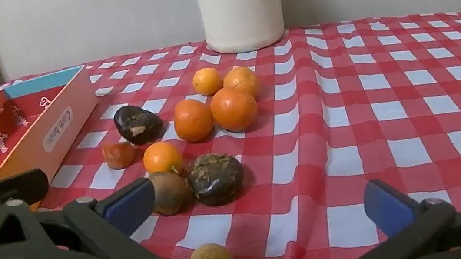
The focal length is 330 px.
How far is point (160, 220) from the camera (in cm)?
21.6
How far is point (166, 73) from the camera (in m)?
0.468
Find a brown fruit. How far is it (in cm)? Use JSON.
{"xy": [209, 256], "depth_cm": 15.6}
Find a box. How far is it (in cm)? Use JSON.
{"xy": [4, 140], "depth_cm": 35.6}
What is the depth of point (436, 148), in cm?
23.1
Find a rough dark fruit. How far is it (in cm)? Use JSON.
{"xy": [216, 175], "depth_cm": 21.8}
